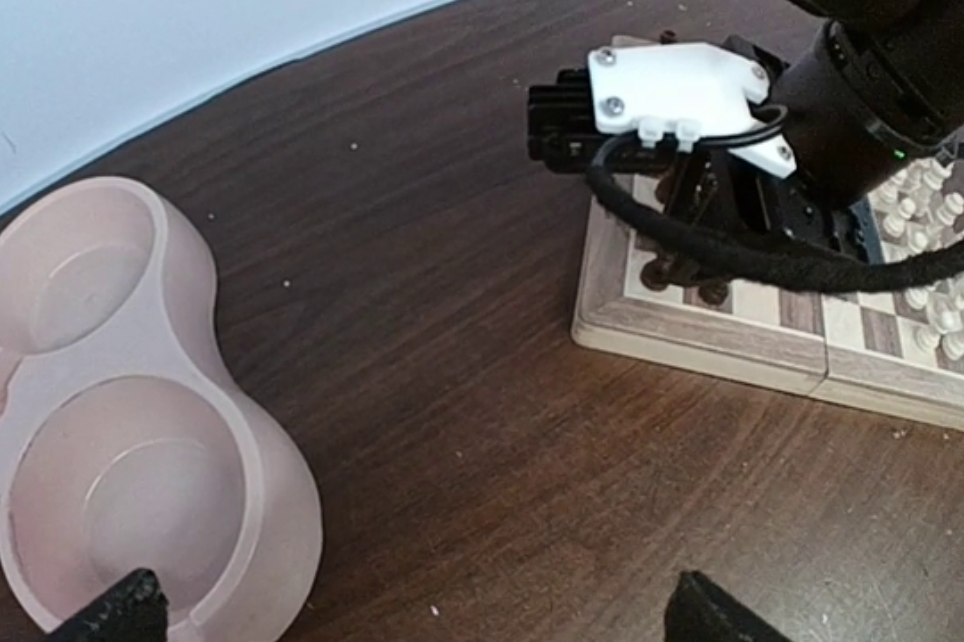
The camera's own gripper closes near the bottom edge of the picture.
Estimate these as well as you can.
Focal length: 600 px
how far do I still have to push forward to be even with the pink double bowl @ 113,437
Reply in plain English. Along where the gripper points, the separation between its tips and the pink double bowl is 161 millimeters.
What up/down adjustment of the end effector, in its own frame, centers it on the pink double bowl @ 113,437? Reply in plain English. For the arm to point straight at the pink double bowl @ 113,437, its up/down shift in gripper coordinates is 93 millimeters down.
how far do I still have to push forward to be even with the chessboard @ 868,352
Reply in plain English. Measured along the approach axis, the fingertips are short of the chessboard @ 868,352 by 175 millimeters.
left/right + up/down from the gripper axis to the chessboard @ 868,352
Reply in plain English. Aligning the claw with the chessboard @ 868,352 in gripper coordinates takes 255 millimeters right and 51 millimeters down.
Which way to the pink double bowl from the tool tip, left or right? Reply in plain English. The side of the gripper that the pink double bowl is on is the left.
